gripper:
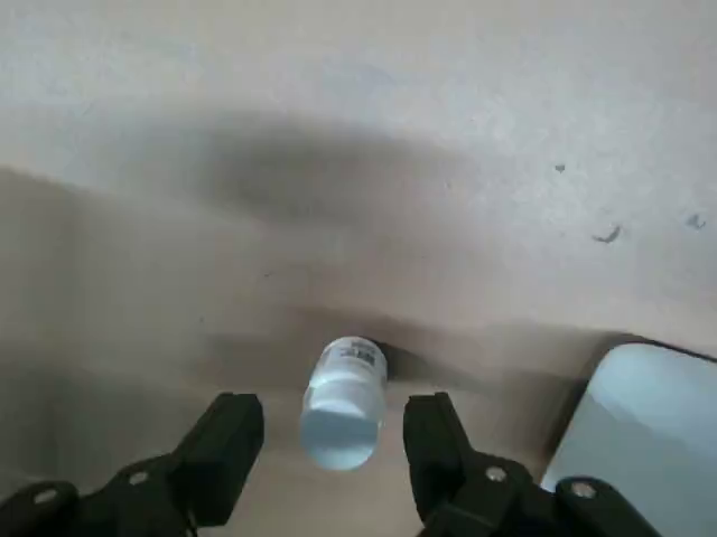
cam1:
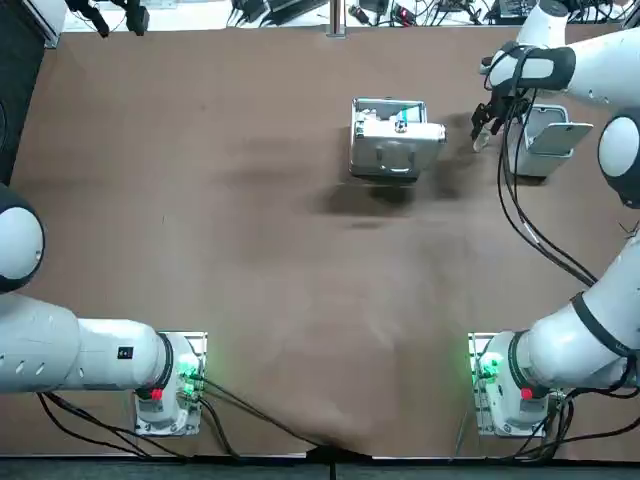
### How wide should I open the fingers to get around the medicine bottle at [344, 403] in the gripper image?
roughly 0.030 metres

